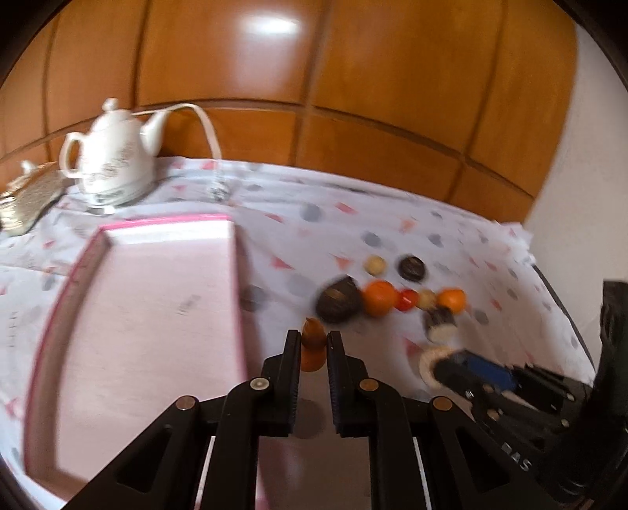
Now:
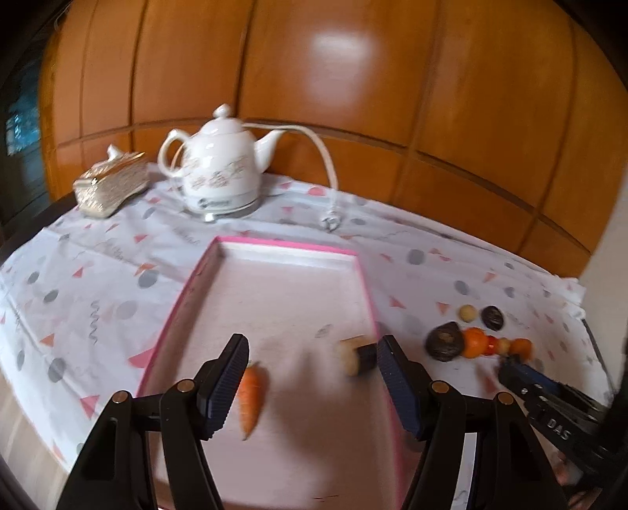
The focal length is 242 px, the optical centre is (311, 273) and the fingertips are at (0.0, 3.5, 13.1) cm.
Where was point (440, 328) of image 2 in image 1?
[333, 286]
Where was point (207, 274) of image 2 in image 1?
[92, 265]
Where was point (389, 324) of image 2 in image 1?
[267, 287]
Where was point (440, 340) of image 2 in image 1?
[329, 299]
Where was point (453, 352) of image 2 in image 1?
[346, 311]
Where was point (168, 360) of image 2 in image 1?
[58, 351]
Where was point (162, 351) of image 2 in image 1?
[49, 344]
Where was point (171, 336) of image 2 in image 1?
[58, 329]
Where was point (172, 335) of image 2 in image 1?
[59, 328]
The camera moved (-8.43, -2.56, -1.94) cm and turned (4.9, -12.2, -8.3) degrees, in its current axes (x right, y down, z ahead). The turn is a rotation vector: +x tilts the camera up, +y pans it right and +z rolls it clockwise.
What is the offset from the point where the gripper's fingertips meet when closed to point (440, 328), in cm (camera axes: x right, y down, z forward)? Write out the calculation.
Match in image 1: (333, 286)
Lens distortion: too large to triangulate
Estimated depth ≈ 24.1 cm
Right of the camera ≈ 14.7 cm
Down from the camera ≈ 6.3 cm
From the fingertips = (right, down, depth) - fingertips = (14.7, 6.3, 24.1) - (0.0, 3.5, 13.1) = (14.7, 2.8, 11.0) cm
Between the fingers? no
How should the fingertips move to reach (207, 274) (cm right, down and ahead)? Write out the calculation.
Match in image 1: (92, 265)
Lens distortion: too large to triangulate
Estimated depth ≈ 26.4 cm
Right of the camera ≈ -12.2 cm
Down from the camera ≈ 0.1 cm
From the fingertips = (right, down, depth) - fingertips = (-12.2, 0.1, 26.4) - (0.0, 3.5, 13.1) = (-12.2, -3.4, 13.3) cm
Between the fingers? no
